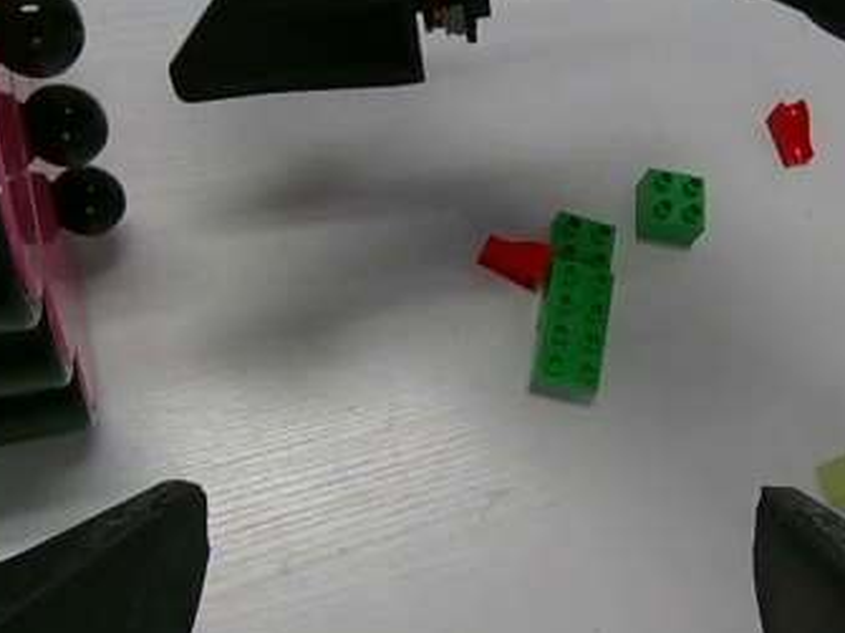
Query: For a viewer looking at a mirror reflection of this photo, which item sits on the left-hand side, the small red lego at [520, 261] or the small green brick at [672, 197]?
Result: the small green brick
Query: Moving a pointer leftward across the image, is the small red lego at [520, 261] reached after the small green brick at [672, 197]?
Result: yes
